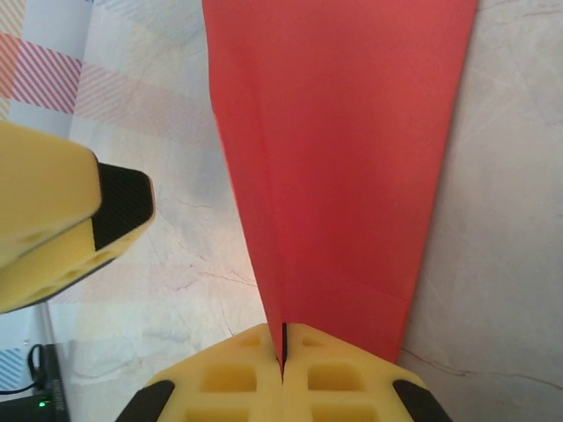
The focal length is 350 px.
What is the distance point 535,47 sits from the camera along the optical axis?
75mm

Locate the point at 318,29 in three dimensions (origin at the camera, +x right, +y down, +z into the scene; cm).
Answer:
(1.4, -6.3, 11.8)

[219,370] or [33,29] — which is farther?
[33,29]

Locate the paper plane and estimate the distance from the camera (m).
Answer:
[343, 158], 0.107 m

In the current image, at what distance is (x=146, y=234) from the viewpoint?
0.778 feet

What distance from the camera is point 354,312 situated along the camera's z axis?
101mm

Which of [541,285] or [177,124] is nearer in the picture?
[541,285]

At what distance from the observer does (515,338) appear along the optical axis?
0.236 ft

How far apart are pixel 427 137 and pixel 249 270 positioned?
8.7 cm

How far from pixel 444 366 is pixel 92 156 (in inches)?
3.72

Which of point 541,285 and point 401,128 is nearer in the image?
point 541,285

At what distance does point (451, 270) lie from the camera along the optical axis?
83 mm

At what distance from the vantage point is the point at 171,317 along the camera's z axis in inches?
7.67

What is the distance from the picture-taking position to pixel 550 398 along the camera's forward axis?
0.220ft

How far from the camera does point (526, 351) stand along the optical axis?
70 millimetres

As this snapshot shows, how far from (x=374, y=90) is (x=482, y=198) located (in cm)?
4.3

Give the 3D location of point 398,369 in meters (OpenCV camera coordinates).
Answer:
(0.023, 0.030, 0.065)

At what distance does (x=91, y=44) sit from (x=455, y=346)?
553 mm
